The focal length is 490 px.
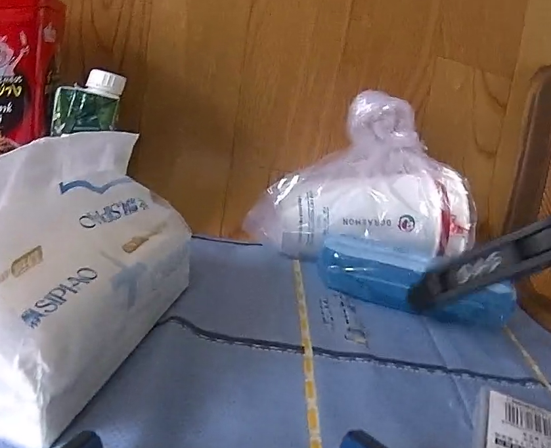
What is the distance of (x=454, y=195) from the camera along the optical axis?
371 millimetres

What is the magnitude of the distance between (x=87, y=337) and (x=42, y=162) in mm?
77

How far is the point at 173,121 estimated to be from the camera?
0.435m

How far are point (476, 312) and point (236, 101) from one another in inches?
10.61

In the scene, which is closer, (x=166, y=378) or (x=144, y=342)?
(x=166, y=378)

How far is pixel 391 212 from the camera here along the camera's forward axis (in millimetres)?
366

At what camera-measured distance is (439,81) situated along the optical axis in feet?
1.440

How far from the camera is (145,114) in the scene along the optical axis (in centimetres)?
43.0

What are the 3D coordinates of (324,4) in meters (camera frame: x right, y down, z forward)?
(0.046, -0.200, 0.409)

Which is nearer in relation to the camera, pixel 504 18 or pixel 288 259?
pixel 288 259

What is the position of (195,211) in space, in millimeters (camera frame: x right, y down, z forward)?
(-75, -13, 459)

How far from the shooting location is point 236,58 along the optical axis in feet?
1.382

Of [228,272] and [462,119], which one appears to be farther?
[462,119]

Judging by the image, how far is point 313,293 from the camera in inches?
12.38

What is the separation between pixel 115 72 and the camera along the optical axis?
415 millimetres

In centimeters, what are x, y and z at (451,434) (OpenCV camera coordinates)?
(8.2, 9.1, 19.6)

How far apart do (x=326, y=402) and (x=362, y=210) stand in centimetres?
18.8

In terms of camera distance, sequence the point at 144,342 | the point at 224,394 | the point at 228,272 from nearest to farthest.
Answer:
the point at 224,394 < the point at 144,342 < the point at 228,272

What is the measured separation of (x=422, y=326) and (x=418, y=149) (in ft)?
0.518

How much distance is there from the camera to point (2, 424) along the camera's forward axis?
142 millimetres

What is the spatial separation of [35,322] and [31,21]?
9.31 inches

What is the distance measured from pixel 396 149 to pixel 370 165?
0.092ft

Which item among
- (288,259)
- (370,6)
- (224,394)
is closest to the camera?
(224,394)
